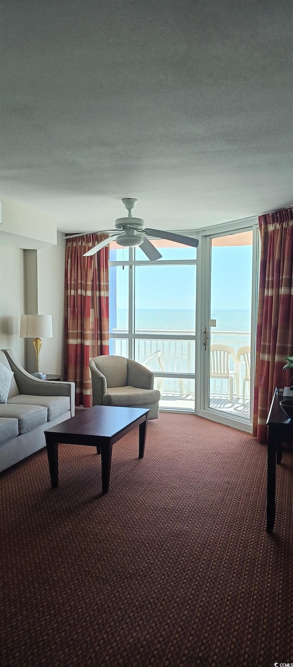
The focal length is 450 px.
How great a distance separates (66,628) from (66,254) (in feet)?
16.3

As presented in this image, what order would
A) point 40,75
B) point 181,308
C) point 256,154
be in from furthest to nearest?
1. point 181,308
2. point 256,154
3. point 40,75

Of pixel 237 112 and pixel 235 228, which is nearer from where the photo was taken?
pixel 237 112

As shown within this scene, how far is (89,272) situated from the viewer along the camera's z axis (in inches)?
241

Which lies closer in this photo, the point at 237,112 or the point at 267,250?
the point at 237,112

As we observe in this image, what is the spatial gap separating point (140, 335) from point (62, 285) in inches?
51.0

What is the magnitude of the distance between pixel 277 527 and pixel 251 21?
8.92 feet

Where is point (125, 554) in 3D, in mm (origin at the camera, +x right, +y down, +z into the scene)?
(-120, 1266, 2562)

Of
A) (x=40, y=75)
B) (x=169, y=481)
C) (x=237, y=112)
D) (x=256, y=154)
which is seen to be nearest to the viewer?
(x=40, y=75)

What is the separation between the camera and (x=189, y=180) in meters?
3.56

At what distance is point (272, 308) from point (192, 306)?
158 cm

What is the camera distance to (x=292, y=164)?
10.2ft

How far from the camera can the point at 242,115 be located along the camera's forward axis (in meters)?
2.37

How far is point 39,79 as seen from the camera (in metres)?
2.00

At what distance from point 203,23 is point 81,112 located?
928mm

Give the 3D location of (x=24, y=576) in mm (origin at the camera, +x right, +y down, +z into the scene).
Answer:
(-638, 1272, 2342)

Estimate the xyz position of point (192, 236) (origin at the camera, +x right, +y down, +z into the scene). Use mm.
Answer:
(599, -1273, 5867)

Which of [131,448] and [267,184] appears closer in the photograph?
[267,184]

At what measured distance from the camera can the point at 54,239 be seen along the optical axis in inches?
199

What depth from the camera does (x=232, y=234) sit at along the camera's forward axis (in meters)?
5.36

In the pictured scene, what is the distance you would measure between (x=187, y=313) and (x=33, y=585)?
14.0 ft

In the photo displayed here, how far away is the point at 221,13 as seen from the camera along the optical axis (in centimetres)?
154

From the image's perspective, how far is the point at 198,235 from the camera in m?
5.82
